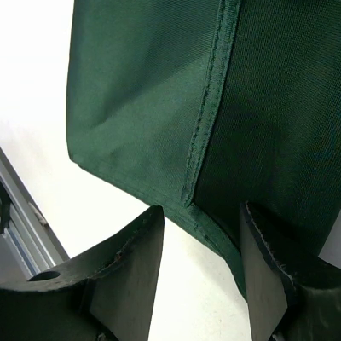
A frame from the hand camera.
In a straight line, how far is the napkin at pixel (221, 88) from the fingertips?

5.3 centimetres

